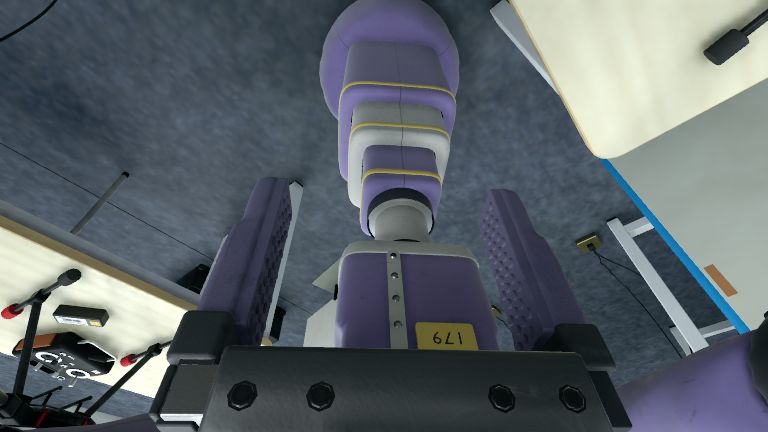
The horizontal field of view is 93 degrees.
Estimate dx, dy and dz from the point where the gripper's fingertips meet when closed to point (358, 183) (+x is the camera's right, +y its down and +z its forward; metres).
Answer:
(-0.055, -0.063, 0.634)

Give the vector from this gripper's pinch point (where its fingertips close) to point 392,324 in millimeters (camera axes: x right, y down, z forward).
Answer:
(8, 124, 266)

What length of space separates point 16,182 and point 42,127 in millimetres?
370

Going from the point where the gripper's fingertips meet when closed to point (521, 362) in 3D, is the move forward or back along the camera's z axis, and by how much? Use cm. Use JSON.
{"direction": "back", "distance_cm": 6.1}

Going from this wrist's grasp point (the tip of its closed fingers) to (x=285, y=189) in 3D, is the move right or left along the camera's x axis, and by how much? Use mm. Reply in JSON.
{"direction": "left", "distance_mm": 34}

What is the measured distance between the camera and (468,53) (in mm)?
1207

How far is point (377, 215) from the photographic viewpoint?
2.071 ft

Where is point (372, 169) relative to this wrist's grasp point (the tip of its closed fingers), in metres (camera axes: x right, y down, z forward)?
(-0.022, -0.077, 0.512)

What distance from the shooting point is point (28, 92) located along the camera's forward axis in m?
1.270

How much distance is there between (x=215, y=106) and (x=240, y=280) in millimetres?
1418

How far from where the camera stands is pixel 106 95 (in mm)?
1282

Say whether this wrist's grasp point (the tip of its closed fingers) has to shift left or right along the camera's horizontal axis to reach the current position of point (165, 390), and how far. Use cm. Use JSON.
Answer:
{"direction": "left", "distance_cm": 4.3}

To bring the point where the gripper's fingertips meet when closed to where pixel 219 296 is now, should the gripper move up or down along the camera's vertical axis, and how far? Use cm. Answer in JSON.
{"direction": "down", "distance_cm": 2.4}

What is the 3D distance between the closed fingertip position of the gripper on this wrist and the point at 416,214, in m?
0.481

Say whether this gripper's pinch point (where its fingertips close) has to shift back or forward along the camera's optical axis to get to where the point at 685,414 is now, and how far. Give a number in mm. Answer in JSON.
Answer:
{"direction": "forward", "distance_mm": 107}

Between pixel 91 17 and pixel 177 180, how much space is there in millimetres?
625

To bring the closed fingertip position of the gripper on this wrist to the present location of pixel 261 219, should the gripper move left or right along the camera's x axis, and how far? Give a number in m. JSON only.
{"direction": "left", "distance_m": 0.037}

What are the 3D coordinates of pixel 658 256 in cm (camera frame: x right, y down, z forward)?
(145.9, 21.5, 193.1)

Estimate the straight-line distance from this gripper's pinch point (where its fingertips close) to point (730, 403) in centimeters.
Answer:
25.5

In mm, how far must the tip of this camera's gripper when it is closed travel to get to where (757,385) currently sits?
240
